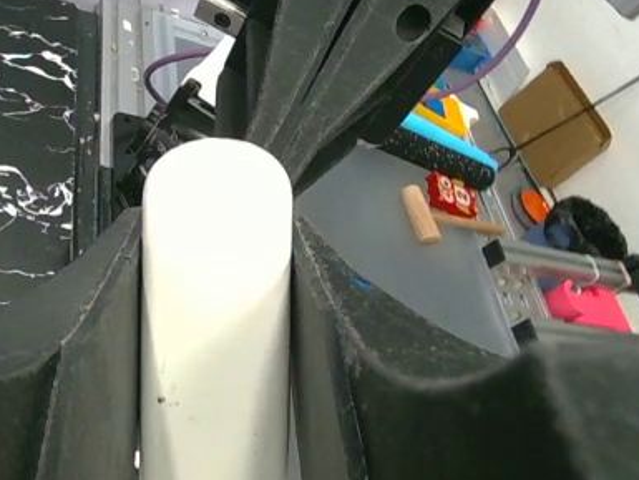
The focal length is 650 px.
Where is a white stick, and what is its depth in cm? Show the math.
Pixel: (216, 223)
Edge pixels: (141, 339), (287, 341)
Apparent size = √((287 − 141)² + (341 − 339)²) = 146 px
Actual size ≈ 2.6 cm
Distance from the camera = focal length × actual size / apparent size = 650 × 2.6 / 146 = 11.6 cm
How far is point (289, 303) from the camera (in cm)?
11.9
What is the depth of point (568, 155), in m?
2.48
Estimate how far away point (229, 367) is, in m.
0.12
